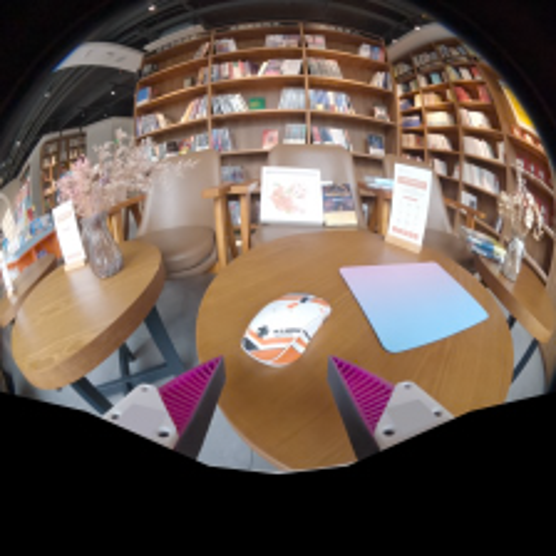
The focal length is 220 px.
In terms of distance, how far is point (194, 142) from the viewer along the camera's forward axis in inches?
63.16

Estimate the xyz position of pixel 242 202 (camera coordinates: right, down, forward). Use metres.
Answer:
(-0.144, -0.297, 0.821)

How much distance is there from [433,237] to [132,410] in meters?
1.199

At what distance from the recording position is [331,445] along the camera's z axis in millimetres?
140

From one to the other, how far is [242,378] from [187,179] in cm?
108.2

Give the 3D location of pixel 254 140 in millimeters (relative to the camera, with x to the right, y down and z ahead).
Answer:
(-230, -1321, 1791)

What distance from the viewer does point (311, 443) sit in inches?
5.68

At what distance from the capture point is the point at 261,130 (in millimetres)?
1738

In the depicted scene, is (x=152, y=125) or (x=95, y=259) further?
(x=152, y=125)

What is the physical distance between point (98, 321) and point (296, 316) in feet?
1.057

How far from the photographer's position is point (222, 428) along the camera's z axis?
570 millimetres

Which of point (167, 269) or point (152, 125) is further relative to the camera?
point (152, 125)

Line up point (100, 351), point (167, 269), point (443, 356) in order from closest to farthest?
point (443, 356)
point (100, 351)
point (167, 269)

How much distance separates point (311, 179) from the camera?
0.948m

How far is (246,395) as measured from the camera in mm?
190

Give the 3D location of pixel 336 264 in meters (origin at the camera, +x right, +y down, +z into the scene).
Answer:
(0.115, -0.025, 0.418)

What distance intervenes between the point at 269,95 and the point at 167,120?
1019mm

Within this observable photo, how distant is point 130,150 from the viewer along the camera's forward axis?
0.304 metres

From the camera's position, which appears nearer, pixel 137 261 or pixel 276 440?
pixel 276 440

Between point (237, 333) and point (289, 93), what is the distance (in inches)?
77.31

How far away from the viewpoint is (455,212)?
191.7 centimetres

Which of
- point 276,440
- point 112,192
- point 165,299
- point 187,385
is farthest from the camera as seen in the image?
point 165,299

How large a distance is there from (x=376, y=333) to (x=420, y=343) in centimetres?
6.6
